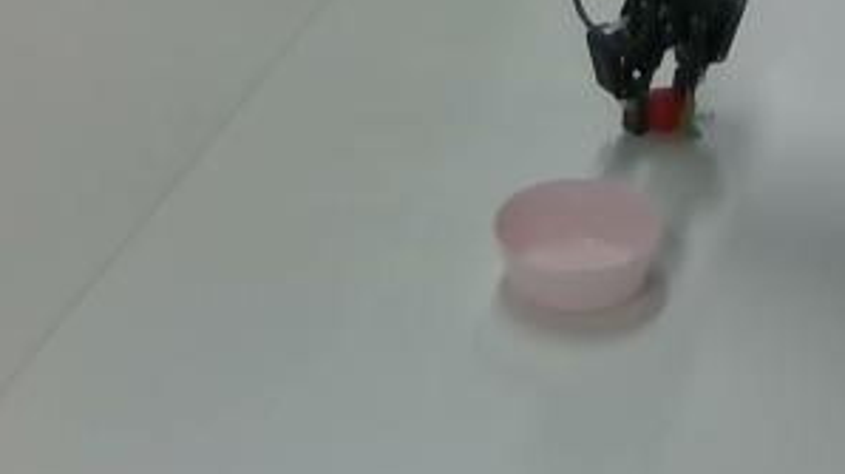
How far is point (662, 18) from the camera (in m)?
1.322
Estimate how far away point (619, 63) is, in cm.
132.5
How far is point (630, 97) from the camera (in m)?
1.361
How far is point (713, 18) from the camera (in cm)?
137.5
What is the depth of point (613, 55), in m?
1.316
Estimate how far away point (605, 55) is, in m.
1.321
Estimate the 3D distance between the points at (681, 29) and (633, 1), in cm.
5.5
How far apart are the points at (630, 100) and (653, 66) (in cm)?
3.6
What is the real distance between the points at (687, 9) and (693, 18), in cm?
0.9
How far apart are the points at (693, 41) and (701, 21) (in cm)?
1.9
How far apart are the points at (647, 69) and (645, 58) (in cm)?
1.2
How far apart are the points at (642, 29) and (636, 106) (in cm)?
7.3
